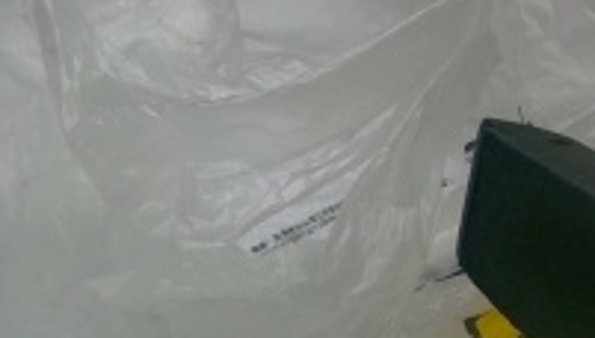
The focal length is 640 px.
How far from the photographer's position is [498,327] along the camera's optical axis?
0.708ft

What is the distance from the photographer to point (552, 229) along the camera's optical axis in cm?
8.9

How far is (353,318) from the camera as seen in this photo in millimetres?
150

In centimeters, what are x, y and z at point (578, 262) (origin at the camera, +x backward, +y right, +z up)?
(-8.5, 3.3, -1.1)

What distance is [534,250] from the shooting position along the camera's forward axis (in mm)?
93

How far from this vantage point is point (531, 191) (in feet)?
0.30

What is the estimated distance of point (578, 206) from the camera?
0.280 ft

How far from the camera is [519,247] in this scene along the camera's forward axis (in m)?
0.10

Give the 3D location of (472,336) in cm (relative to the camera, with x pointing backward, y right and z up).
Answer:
(-19.8, 4.9, -4.9)

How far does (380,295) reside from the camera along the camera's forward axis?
0.497 feet

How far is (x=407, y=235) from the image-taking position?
0.15m
